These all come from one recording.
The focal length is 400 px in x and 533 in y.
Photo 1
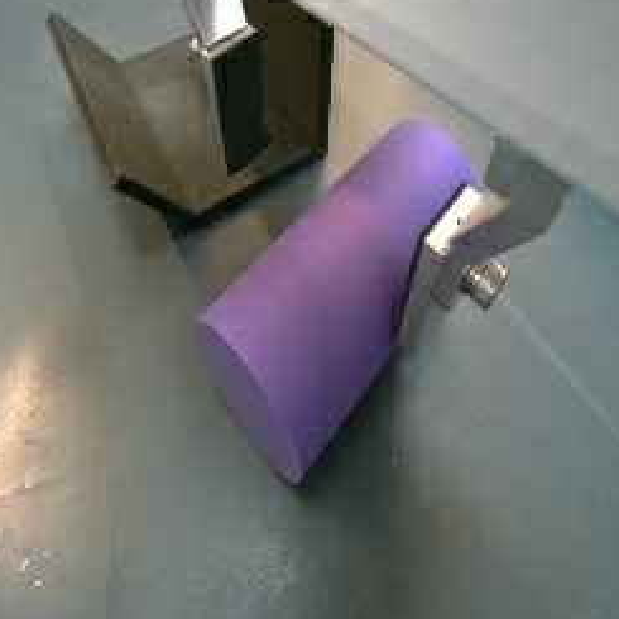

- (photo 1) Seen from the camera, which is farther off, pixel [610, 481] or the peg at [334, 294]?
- Pixel [610, 481].
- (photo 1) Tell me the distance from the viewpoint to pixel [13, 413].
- 0.147 m.
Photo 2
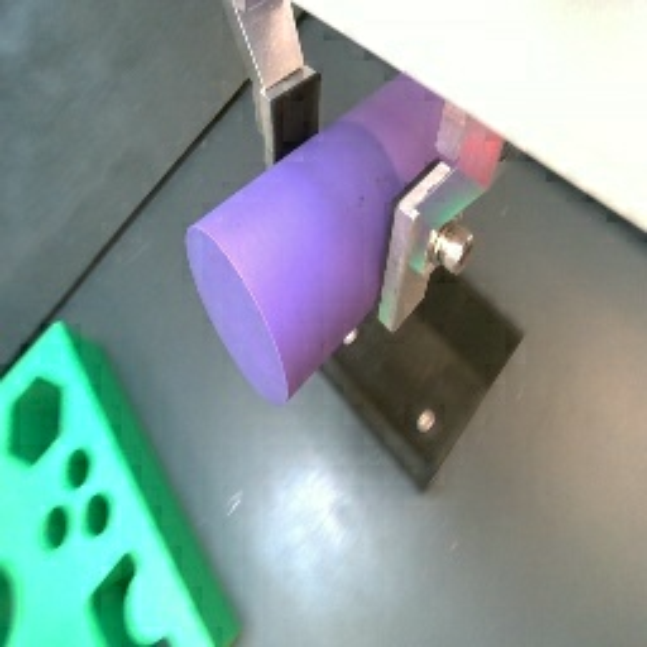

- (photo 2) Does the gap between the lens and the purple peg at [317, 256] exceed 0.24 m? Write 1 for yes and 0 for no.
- 0
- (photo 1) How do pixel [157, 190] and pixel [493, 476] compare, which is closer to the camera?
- Pixel [493, 476].
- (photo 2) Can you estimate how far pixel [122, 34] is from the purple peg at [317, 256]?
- 0.345 m.
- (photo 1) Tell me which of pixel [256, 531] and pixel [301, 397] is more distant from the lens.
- Pixel [256, 531].
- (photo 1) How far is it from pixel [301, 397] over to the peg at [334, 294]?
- 0.025 m.
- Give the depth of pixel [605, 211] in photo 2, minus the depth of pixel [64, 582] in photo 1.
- 0.189 m.
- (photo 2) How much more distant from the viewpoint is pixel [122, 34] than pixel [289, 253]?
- 0.238 m.
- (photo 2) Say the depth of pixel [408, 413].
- 0.293 m.
